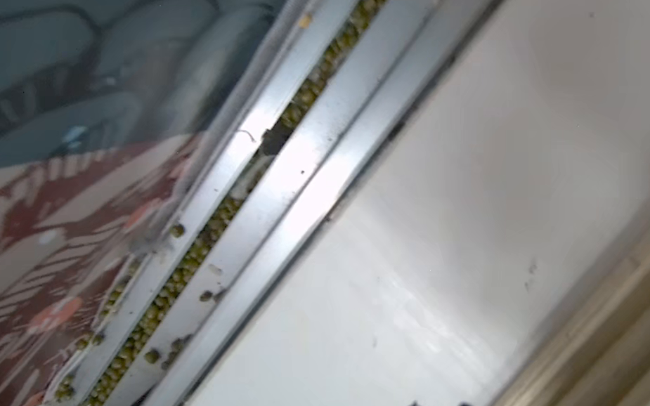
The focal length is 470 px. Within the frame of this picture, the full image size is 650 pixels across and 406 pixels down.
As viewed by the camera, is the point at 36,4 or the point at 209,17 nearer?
the point at 36,4

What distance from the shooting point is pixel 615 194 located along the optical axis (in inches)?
3.81

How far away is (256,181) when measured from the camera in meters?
0.20

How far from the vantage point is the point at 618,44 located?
0.09 meters

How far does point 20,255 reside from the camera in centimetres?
16.7

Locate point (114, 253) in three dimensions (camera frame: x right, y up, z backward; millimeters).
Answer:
(-79, -17, -215)

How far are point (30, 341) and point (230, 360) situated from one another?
0.332 feet

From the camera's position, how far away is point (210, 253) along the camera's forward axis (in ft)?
0.69

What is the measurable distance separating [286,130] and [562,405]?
12.7 centimetres

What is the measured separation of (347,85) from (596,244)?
0.10 meters

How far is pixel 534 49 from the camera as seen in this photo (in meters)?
0.10

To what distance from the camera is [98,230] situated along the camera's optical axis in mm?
190

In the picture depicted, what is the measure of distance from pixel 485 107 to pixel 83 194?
126 mm

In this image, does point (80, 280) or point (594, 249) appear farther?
point (80, 280)

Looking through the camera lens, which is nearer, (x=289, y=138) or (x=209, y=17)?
(x=209, y=17)

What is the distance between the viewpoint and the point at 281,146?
18.7cm

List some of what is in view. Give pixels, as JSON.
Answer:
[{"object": "aluminium rail", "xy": [320, 155]}]

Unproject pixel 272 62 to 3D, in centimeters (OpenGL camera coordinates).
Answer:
(-1.8, 4.8, -17.8)
